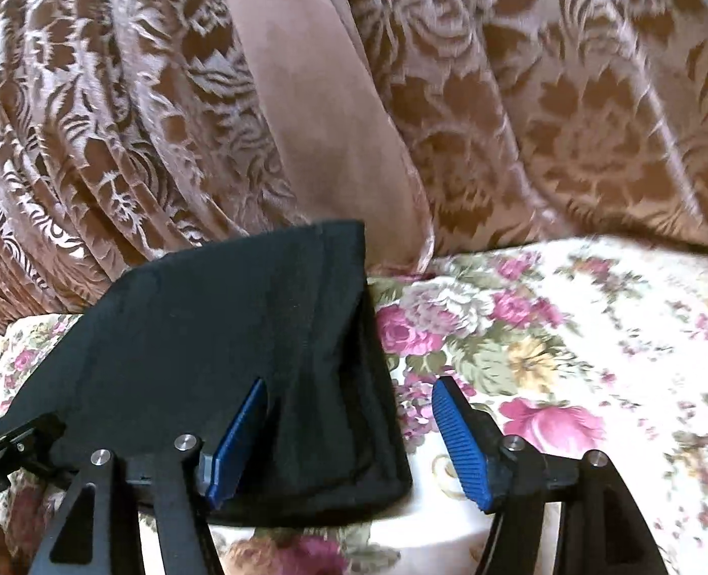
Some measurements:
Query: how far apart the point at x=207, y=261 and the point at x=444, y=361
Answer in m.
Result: Roughly 0.191m in a straight line.
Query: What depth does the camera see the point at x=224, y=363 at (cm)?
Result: The point at x=224, y=363 sits about 14.7cm away.
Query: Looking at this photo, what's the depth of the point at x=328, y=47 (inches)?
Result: That's 7.1in.
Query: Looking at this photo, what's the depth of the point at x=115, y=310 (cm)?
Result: I'd estimate 20.1cm.
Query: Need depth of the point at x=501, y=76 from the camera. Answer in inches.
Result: 10.0in from the camera.
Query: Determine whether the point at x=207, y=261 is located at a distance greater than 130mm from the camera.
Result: Yes
